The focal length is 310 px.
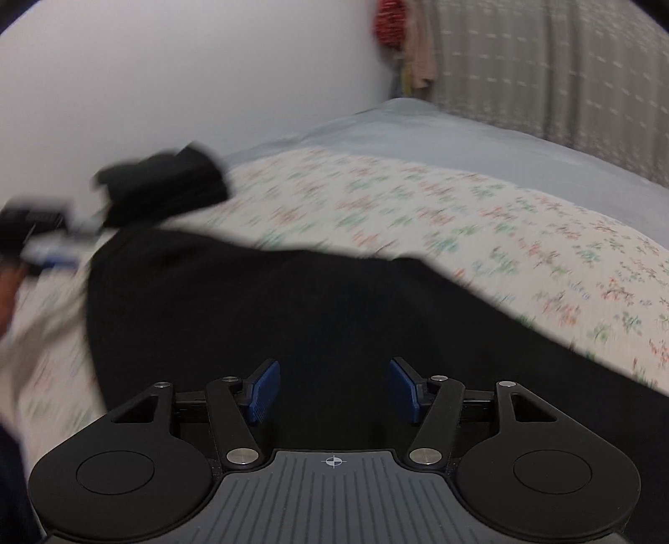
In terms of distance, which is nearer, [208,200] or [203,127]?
[208,200]

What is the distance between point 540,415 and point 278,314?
0.210 meters

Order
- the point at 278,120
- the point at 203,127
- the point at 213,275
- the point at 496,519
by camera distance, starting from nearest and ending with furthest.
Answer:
1. the point at 496,519
2. the point at 213,275
3. the point at 203,127
4. the point at 278,120

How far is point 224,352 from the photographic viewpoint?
0.220 metres

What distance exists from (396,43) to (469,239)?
225.5 cm

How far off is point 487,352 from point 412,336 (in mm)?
57

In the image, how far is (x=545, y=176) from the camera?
0.542 m

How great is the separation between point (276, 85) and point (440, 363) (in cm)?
169.7

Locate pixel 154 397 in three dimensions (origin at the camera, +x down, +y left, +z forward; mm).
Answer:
(32, 54, 78)

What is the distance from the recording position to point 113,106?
83.8 centimetres

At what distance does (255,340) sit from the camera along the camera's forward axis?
231 millimetres

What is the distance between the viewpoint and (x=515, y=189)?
460mm

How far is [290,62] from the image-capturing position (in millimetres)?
1374

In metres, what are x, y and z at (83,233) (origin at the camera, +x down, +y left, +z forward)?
(-0.105, 0.463, 0.427)

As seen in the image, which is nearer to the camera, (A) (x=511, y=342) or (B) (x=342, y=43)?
(A) (x=511, y=342)

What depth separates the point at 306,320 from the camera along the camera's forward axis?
0.800ft

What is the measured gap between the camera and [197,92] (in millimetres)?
1094

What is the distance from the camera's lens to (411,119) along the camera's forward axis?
1.011 metres

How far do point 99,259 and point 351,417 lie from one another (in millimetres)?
367

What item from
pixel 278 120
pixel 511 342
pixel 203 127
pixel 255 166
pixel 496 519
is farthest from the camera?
pixel 278 120

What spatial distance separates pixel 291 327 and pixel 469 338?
0.136m

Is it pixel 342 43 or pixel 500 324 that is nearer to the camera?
pixel 500 324

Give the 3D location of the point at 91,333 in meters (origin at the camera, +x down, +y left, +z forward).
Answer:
(0.044, 0.250, 0.245)
